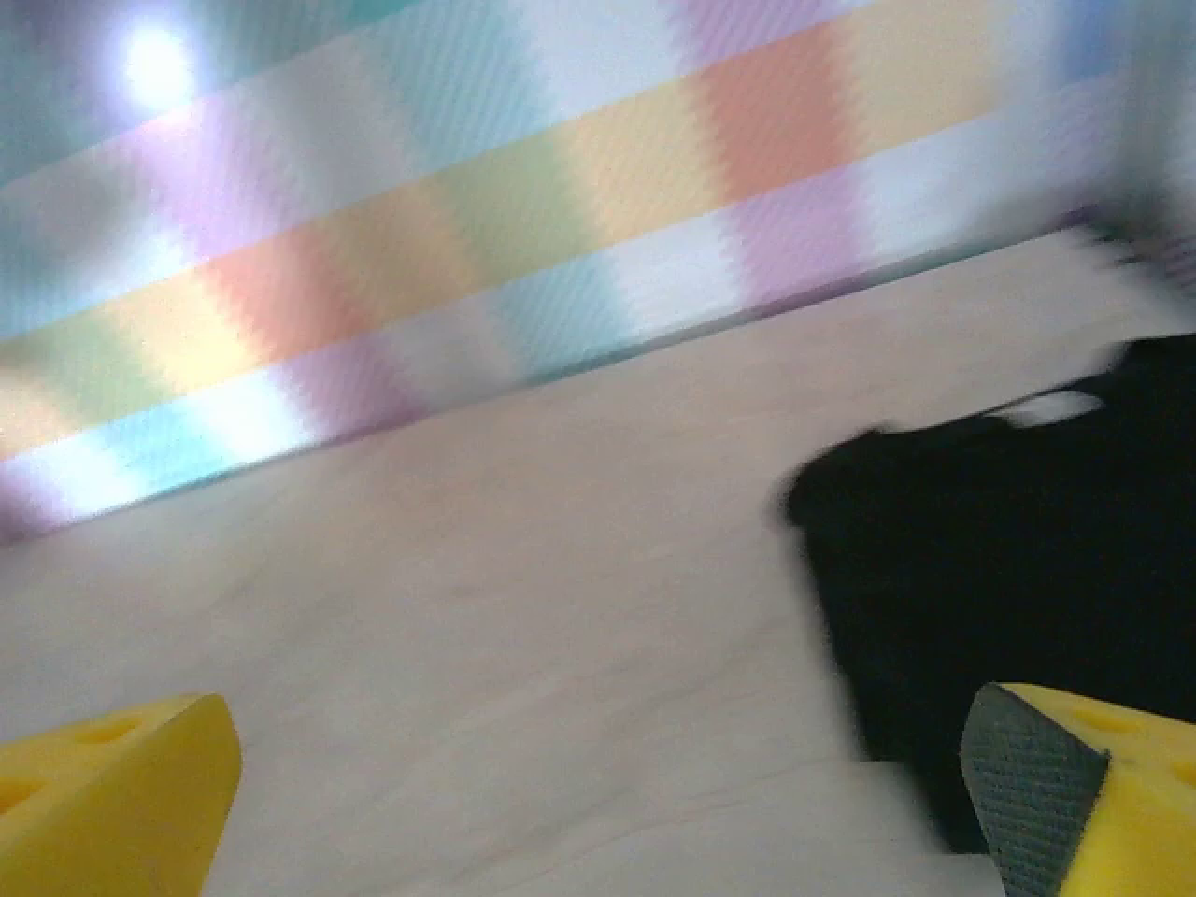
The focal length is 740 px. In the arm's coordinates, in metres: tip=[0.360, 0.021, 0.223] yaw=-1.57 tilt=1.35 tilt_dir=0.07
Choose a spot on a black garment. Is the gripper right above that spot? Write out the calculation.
Black garment: at (1010, 580)
Where the gripper would land: below the image
Offset right in the image ≈ 0.106 m
Offset up in the image ≈ 0.129 m
Image right, in the arm's axes = (cos(yaw), sin(yaw)) = (cos(-1.57), sin(-1.57)) = (0.001, -1.000)
Image up, in the arm's axes = (-sin(yaw), cos(yaw)) = (1.000, 0.001)
Move = offset right * image right + offset up * image up = 0.106 * (0.001, -1.000) + 0.129 * (1.000, 0.001) = (0.129, -0.106) m
Target = tip + move = (0.360, 0.021) + (0.129, -0.106) = (0.489, -0.085) m
Distance to move = sqrt(0.129^2 + (-0.106)^2) = 0.167 m
Lined up (within 0.02 m)? 0.167 >= 0.02, so no
